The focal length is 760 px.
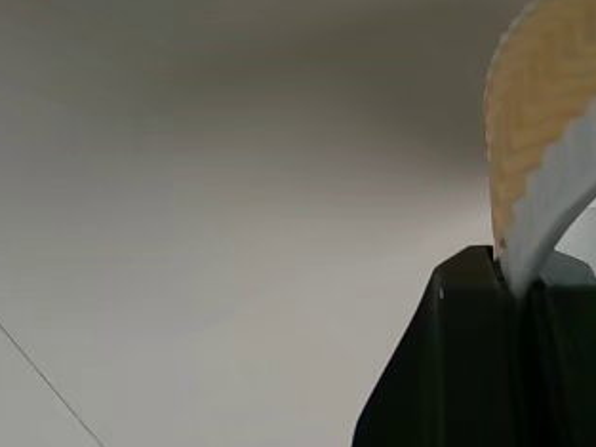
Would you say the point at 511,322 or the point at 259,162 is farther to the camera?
the point at 259,162

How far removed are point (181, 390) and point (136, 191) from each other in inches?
2.95

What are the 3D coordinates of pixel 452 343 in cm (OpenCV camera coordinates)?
(1.4, 1.1, 6.8)

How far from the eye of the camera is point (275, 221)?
0.224 metres

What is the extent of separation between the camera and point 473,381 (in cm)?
6.5

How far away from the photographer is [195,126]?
21.7 cm

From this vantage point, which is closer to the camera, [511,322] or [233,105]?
[511,322]

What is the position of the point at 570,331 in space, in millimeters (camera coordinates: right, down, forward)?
(25, 10, 67)

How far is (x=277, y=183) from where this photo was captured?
219mm

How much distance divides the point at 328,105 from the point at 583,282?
137 mm

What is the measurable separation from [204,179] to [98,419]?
111 millimetres

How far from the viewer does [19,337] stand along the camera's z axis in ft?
0.903

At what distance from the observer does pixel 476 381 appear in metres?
0.065

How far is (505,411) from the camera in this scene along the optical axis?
0.062 m

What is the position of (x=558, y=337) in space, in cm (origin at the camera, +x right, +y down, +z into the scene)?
(2.4, 1.1, 6.6)

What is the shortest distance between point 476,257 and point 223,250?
6.18 inches

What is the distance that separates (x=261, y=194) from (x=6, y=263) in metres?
0.092

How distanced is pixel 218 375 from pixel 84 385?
0.170 ft

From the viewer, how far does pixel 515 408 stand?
63 millimetres

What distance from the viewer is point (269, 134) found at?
0.212 m

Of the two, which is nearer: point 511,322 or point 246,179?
point 511,322
